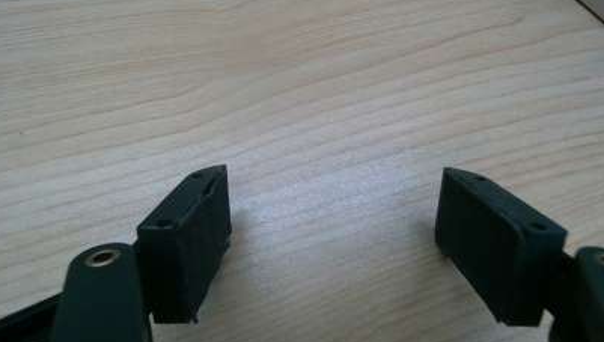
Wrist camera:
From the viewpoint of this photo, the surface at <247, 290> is 9.9 cm away.
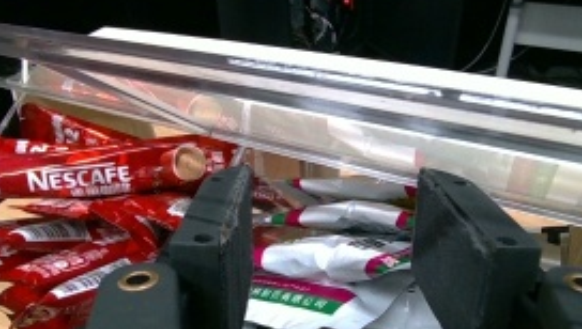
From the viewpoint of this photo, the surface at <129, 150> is 18.9 cm away.
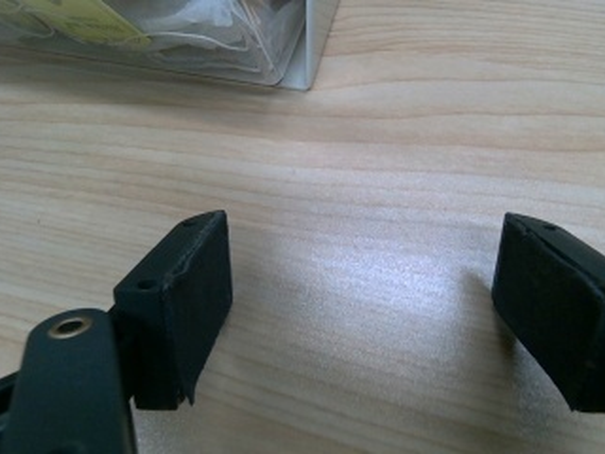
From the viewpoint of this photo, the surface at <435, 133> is 12.9 cm away.
